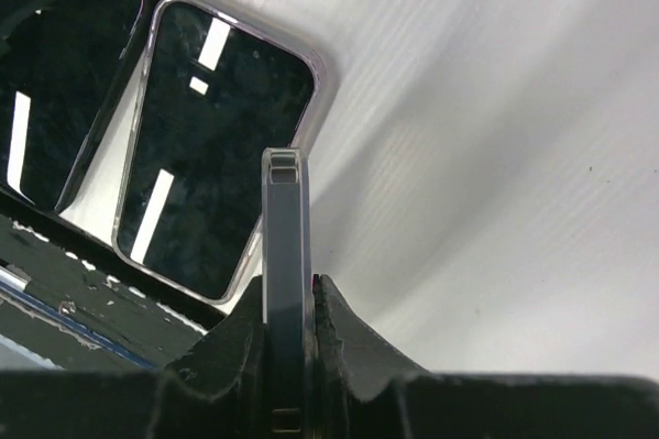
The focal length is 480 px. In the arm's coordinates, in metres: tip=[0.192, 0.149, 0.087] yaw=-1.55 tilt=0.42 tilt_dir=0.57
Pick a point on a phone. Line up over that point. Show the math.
Phone: pixel (56, 17)
Spot straight below the gripper: (337, 178)
Gap right in the image: about -0.124 m
Gap up in the image: about 0.068 m
Image right, in the arm's axes = (cos(yaw), sin(yaw)) = (cos(-1.55), sin(-1.55)) = (0.021, -1.000)
Image up, in the arm's axes = (-sin(yaw), cos(yaw)) = (1.000, 0.021)
Move = gap right * image right + gap up * image up = -0.124 * (0.021, -1.000) + 0.068 * (1.000, 0.021) = (0.065, 0.125) m
New position = tip + move = (0.192, 0.149) + (0.065, 0.125) = (0.257, 0.274) m
Length of the move = sqrt(0.065^2 + 0.125^2) = 0.141 m
Lined up to begin with (within 0.02 m)? 0.141 >= 0.02, so no
